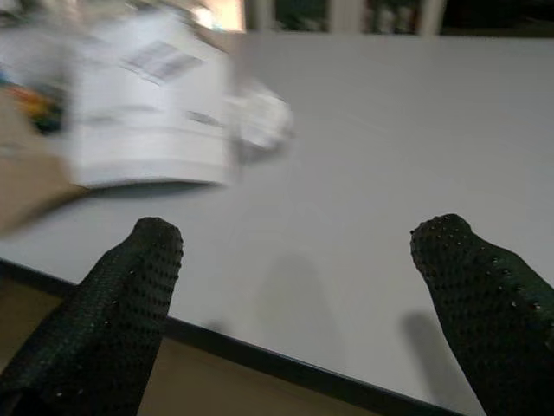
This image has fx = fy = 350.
Input: What is the distance between the camera and pixel (46, 339)?
1: 18.8 centimetres
2: 5.6 centimetres
3: 10.3 centimetres
4: 3.1 centimetres
Output: 2
Input: Give the depth of pixel (363, 295) relative to the camera.
1: 4.2 centimetres
2: 14.4 centimetres
3: 7.8 centimetres
Output: 2
Input: Depth estimate for pixel (109, 79), please.
1: 10.1 centimetres
2: 20.9 centimetres
Output: 2
Input: In this image, which is closer: pixel (487, 373) or pixel (79, 42)?
1: pixel (79, 42)
2: pixel (487, 373)
Output: 2
Input: Can you tell how far pixel (90, 94) is from the camera?
1: 20.8 centimetres
2: 40.8 centimetres
Output: 1
Input: What's the distance to pixel (116, 308) from the camera position?
1: 1.5 centimetres
2: 6.3 centimetres
3: 0.8 centimetres
4: 3.1 centimetres
Output: 2
